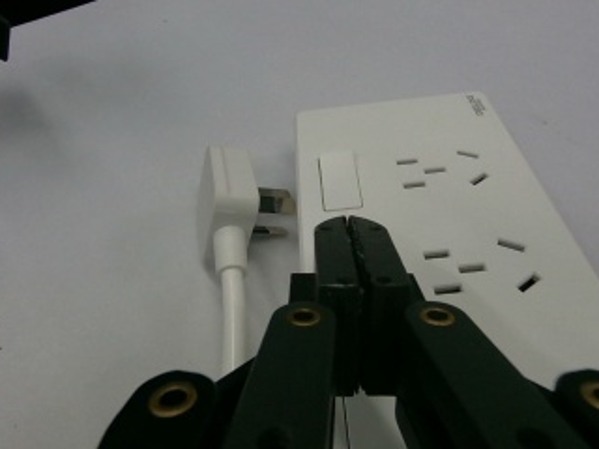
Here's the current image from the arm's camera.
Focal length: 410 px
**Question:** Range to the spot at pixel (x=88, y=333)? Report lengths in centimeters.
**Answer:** The spot at pixel (x=88, y=333) sits about 14.9 centimeters away.

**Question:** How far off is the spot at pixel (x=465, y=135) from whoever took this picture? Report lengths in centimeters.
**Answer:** It's roughly 15.9 centimeters from the lens.

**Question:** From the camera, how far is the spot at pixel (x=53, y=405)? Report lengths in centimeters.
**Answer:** Around 13.3 centimeters.

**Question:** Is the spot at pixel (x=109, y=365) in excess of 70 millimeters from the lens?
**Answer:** yes

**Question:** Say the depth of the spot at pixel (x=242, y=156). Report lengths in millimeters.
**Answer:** Approximately 157 millimeters.

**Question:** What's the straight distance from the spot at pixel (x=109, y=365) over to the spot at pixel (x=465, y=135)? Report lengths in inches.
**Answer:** It's about 6.1 inches.

